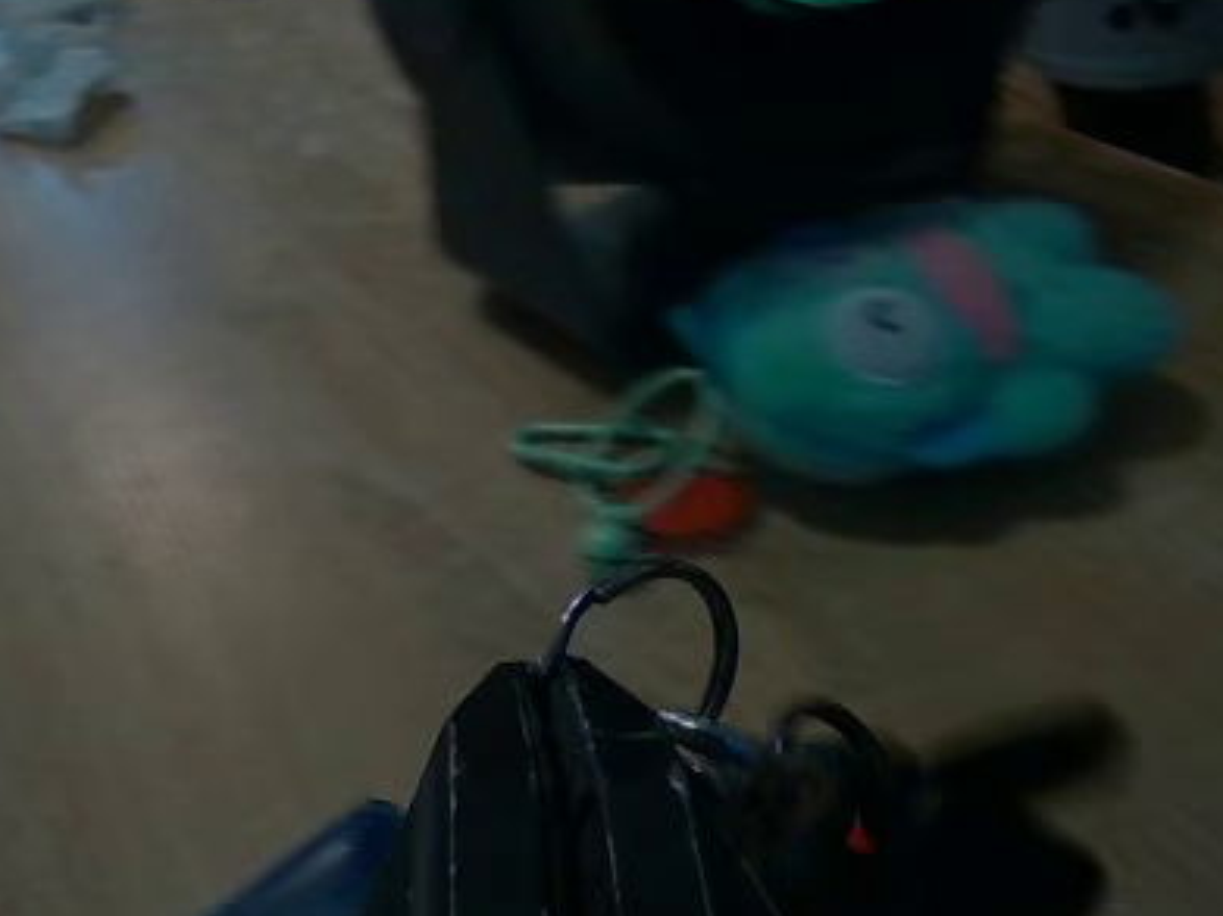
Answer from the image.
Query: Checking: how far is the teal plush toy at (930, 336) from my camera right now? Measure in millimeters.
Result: 248 mm
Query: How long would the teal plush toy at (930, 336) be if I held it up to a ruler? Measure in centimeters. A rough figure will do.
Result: 9 cm
